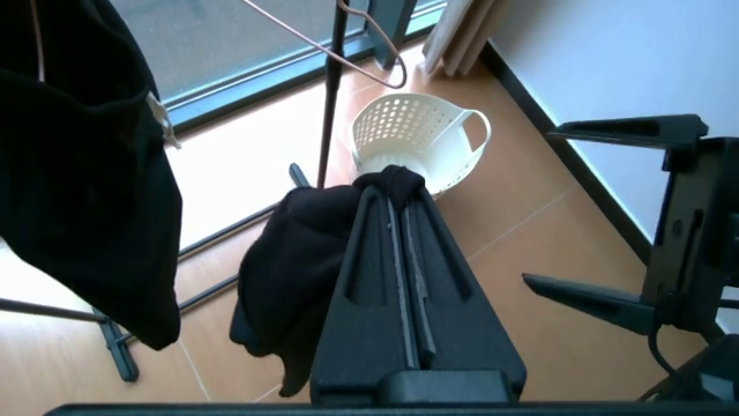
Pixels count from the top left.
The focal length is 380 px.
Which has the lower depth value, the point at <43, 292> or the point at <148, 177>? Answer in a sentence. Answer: The nearer one is the point at <148, 177>.
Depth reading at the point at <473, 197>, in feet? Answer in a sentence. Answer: It's roughly 5 feet from the lens.
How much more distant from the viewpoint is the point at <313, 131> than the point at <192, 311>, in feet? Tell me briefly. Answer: Something like 1 foot.
